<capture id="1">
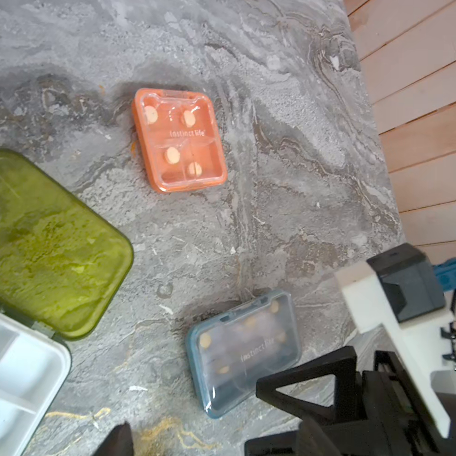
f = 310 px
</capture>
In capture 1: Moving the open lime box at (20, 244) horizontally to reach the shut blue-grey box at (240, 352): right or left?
Right.
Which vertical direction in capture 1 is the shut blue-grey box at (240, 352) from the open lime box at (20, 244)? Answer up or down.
Down.
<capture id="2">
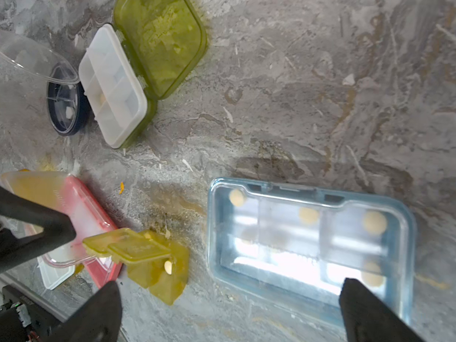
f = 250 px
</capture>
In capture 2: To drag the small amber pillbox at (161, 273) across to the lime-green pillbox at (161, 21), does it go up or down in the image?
Up.
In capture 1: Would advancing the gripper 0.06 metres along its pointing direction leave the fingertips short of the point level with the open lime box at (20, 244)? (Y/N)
Y.
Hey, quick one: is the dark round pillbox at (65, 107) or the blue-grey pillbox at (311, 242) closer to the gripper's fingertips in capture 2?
The blue-grey pillbox.
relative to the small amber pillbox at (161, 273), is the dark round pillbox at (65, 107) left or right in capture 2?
Left.
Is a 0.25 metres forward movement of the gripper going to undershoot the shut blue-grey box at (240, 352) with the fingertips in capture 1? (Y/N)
N.
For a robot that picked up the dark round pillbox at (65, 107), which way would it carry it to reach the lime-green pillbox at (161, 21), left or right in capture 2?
Right.
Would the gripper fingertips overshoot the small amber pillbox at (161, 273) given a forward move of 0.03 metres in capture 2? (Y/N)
N.
